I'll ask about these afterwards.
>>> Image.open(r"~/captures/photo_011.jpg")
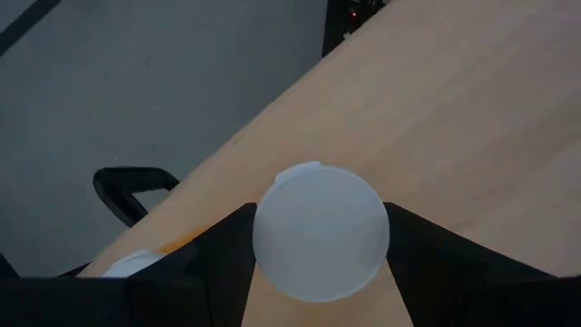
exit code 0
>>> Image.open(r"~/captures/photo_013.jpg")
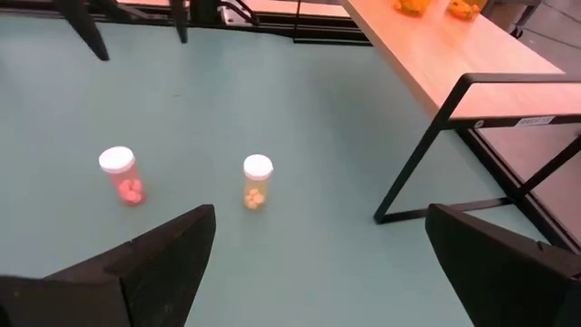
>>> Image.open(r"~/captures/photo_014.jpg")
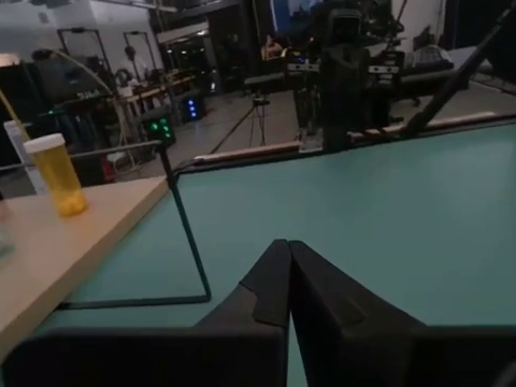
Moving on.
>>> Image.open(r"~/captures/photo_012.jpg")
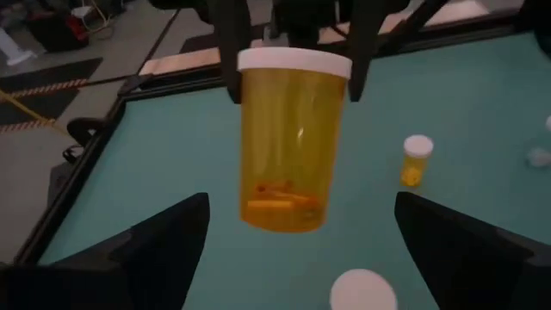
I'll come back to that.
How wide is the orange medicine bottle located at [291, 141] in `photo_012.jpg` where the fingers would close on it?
approx. 3.7 cm
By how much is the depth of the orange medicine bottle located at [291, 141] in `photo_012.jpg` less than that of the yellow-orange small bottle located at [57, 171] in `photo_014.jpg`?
16.5 cm
